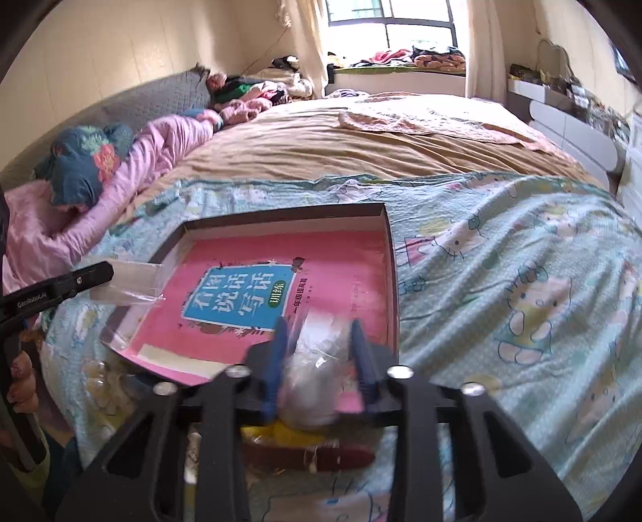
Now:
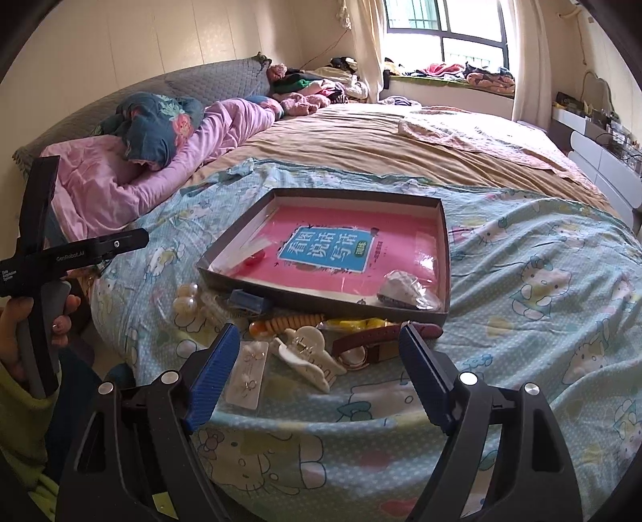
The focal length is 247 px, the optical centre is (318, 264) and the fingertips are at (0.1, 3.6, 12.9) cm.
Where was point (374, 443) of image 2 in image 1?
out of view
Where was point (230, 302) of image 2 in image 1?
[126, 389]
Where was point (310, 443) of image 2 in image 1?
out of view
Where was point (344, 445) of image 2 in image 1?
out of view
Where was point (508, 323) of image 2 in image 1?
[494, 381]
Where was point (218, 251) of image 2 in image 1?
[122, 316]
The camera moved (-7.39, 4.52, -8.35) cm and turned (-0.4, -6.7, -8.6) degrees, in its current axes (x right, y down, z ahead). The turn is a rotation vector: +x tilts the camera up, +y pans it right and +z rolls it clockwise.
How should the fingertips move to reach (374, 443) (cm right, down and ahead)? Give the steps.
Same point in image 1: out of view, so can't triangulate
Estimated depth ≈ 15.3 cm
Right of the camera ≈ 4.4 cm
Down from the camera ≈ 14.0 cm
Offset = (right, down, depth) - fingertips = (4.4, 14.0, 15.3) - (0.1, 3.6, 12.9) = (4.3, 10.4, 2.4) cm
Between the fingers? no
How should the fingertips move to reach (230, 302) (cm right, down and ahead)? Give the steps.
Same point in image 1: (126, 389)
Lens distortion: too large to triangulate
Estimated depth ≈ 25.7 cm
Right of the camera ≈ -9.7 cm
Down from the camera ≈ 4.2 cm
Offset = (right, down, depth) - fingertips = (-9.7, 4.2, 25.7) - (0.1, 3.6, 12.9) = (-9.8, 0.6, 12.8) cm
Between the fingers? no
